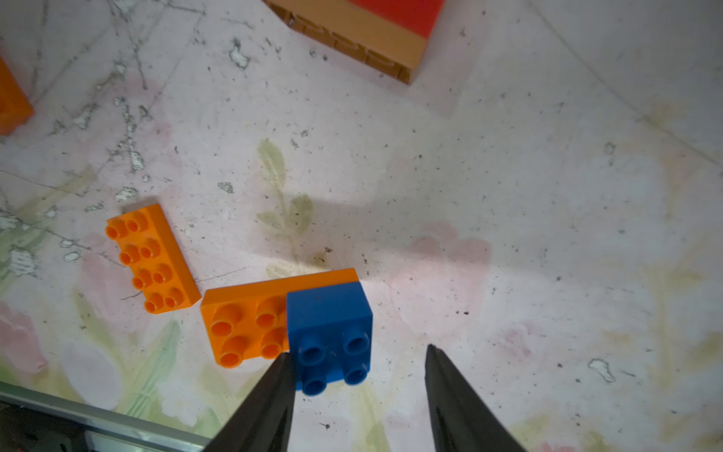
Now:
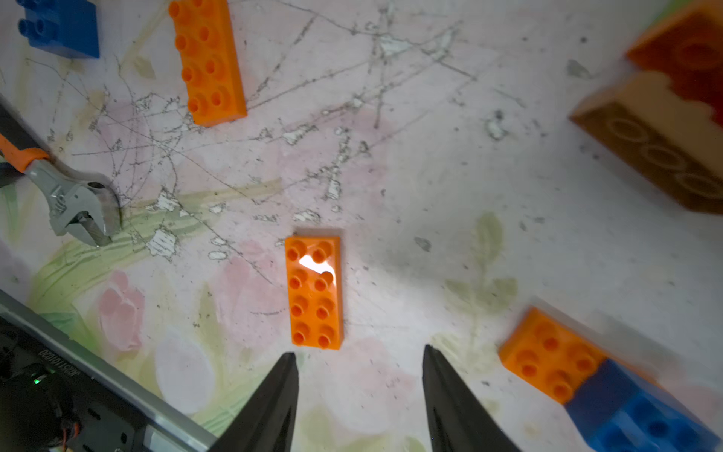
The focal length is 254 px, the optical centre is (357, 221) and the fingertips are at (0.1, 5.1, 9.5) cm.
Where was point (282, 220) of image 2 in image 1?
[108, 205]
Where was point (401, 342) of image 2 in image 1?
[246, 282]
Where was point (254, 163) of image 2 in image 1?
[62, 158]
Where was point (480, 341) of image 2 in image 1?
[302, 259]
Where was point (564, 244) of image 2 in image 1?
[331, 149]
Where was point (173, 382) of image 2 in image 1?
[88, 385]
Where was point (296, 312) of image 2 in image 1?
[139, 284]
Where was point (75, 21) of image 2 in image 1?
out of view
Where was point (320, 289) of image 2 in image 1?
[148, 256]
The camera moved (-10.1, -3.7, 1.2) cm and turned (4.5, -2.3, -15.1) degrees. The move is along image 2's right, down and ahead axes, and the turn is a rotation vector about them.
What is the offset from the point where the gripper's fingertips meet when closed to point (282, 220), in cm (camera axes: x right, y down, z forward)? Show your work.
Same point in image 1: (108, 205)
Lens distortion: small
Corrected for the turn = (108, 205) rotated by (-4.5, 2.3, 15.1) degrees = (139, 165)
Parallax in x = 139 - 282 = -143 px
Pixels from centre = 139 - 357 = -218 px
Depth = (focal length * move right - pixels from centre * move ahead) / parallax = (254 * (-10.1) - (-218) * 1.2) / (-143) = (-2565.4 - (-261.6)) / (-143) = -2303.8 / (-143) = 16.1 cm
Right of the camera = (x - centre x) * depth / focal length = (282 - 357) * 16.1 / 254 = -4.8 cm
Down from the camera = (y - centre y) * depth / focal length = (220 - 221) * 16.1 / 254 = -0.1 cm
Offset = (right, down, depth) - fingertips = (-4.8, -0.1, 16.1) - (0.1, 5.1, 9.5) = (-4.9, -5.2, 6.6) cm
If I closed now, would that point be between the fingertips? no
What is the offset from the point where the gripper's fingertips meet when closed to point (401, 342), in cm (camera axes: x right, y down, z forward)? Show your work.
Same point in image 1: (246, 282)
Lens distortion: small
Corrected for the turn = (246, 282) rotated by (-4.5, 2.3, 15.1) degrees = (241, 272)
Parallax in x = 241 - 401 = -160 px
Pixels from centre = 241 - 357 = -116 px
Depth = (focal length * move right - pixels from centre * move ahead) / parallax = (254 * (-10.1) - (-116) * 1.2) / (-160) = (-2565.4 - (-139.2)) / (-160) = -2426.2 / (-160) = 15.2 cm
Right of the camera ~ 2.6 cm
Down from the camera ~ 6.8 cm
Offset = (right, down, depth) - fingertips = (2.6, 6.8, 15.2) - (0.1, 5.1, 9.5) = (2.5, 1.7, 5.7) cm
If I closed now, would that point be between the fingertips? no
